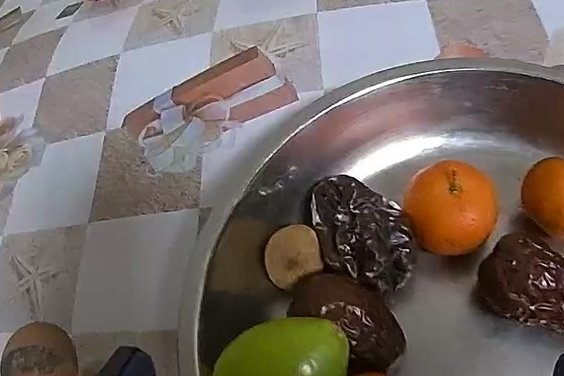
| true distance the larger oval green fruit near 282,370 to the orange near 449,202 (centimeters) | 9 |
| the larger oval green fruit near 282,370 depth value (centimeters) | 15 |
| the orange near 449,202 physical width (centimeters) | 4 |
